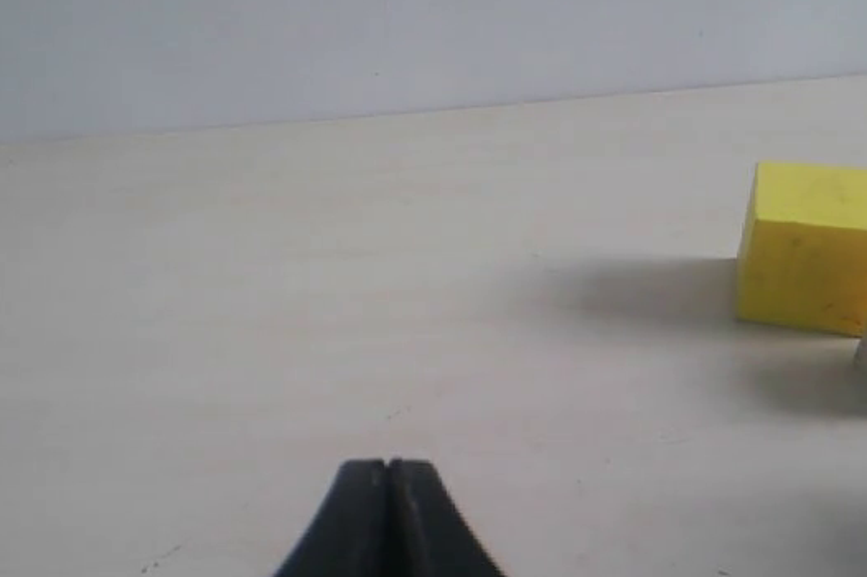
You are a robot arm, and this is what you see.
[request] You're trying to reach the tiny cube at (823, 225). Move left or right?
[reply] right
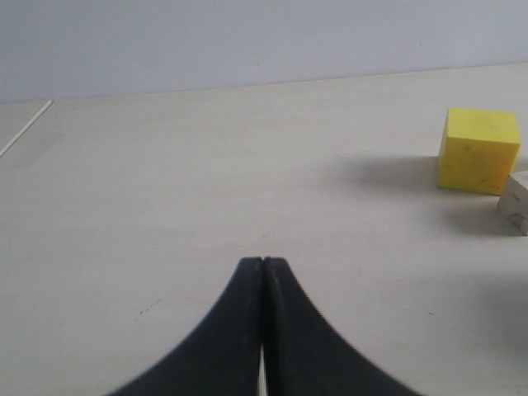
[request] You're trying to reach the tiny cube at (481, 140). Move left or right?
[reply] right
